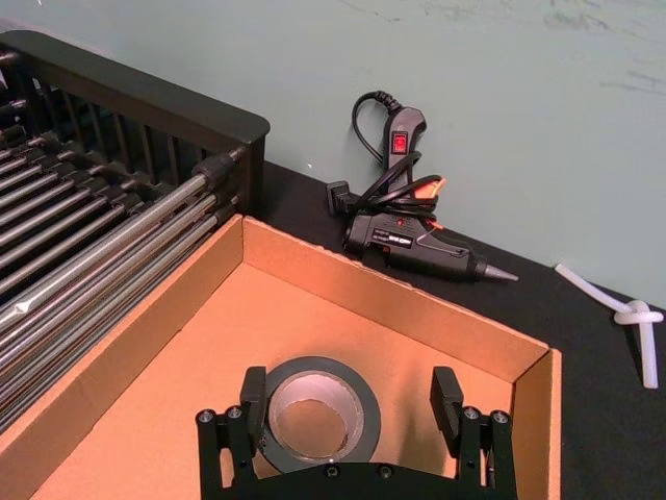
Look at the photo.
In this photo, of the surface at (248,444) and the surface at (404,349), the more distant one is the surface at (404,349).
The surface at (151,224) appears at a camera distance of 19cm.
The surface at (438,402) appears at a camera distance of 17cm.
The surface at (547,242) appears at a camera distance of 31cm.
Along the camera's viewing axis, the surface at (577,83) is 24cm out.
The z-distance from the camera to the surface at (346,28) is 28cm.
